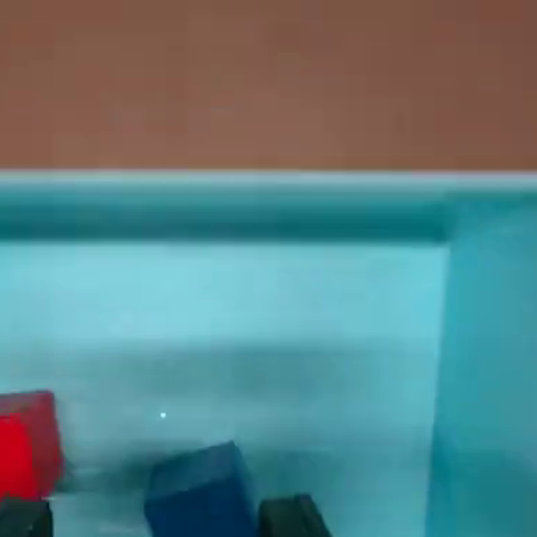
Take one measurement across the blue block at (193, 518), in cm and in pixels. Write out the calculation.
Actual size ≈ 4.9 cm
Opposite edges: (151, 530), (253, 502)
Apparent size = √((253 - 151)² + (530 - 502)²) = 106 px
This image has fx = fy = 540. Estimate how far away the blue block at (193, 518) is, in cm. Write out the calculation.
Depth = focal length · actual size / apparent size = 540 · 4.9 / 106 = 25.0 cm
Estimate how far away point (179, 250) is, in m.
0.284
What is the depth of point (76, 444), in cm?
30.2
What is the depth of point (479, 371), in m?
0.252
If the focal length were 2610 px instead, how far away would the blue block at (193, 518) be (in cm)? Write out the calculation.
Depth = focal length · actual size / apparent size = 2610 · 4.9 / 106 = 120.7 cm
